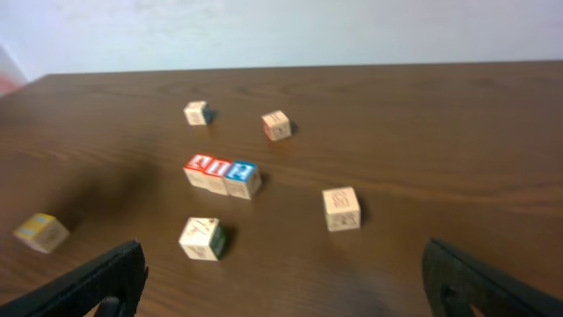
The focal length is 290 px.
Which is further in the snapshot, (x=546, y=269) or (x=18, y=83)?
(x=18, y=83)

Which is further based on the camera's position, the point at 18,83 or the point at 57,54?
the point at 18,83

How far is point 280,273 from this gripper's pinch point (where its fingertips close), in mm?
179

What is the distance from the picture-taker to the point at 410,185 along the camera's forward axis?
31.5 cm

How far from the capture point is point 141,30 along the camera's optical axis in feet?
2.364

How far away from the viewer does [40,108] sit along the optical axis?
65.6 cm

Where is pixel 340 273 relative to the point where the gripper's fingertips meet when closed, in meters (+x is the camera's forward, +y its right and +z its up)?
(0.156, 0.055, -0.067)

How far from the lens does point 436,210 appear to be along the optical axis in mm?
285

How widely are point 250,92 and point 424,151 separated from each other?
0.331 metres

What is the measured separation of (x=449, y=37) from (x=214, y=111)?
447 mm

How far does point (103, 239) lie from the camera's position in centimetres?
32.3

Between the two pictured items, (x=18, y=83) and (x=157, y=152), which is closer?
(x=157, y=152)

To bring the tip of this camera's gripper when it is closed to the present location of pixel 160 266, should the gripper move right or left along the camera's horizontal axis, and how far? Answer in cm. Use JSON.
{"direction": "left", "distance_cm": 11.8}

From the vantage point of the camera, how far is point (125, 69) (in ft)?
2.698

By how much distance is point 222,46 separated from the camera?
67.4 centimetres

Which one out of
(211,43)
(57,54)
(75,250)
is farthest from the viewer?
(57,54)

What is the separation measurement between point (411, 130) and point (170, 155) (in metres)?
0.348

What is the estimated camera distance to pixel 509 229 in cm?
25.7

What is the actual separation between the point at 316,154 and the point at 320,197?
76mm

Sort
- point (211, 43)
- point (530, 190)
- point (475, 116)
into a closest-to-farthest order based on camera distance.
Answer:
point (530, 190)
point (475, 116)
point (211, 43)

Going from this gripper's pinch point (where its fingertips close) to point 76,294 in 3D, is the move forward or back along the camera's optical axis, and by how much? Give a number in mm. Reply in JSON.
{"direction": "back", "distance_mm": 27}

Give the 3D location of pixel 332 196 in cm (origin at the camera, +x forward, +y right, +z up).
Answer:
(28.1, 5.3, -3.9)

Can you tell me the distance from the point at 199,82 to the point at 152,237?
0.408 metres

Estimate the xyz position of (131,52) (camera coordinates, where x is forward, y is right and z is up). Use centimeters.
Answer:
(77.6, -40.3, 28.7)

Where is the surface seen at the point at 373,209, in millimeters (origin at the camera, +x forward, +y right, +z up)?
(298, 99, -54)

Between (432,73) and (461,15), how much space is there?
107 millimetres

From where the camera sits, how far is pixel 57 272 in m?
0.297
